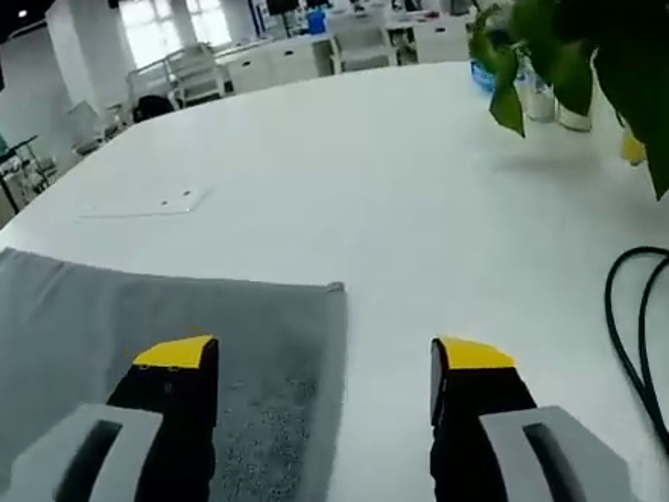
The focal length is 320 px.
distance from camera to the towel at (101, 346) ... 21.2 cm
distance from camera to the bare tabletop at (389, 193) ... 30.0 cm
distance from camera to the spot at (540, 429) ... 5.6 cm
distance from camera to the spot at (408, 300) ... 20.6 cm
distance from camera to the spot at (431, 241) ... 24.1 cm
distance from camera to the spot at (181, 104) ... 235.8 cm
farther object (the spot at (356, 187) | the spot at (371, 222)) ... the spot at (356, 187)
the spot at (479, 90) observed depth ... 48.6 cm
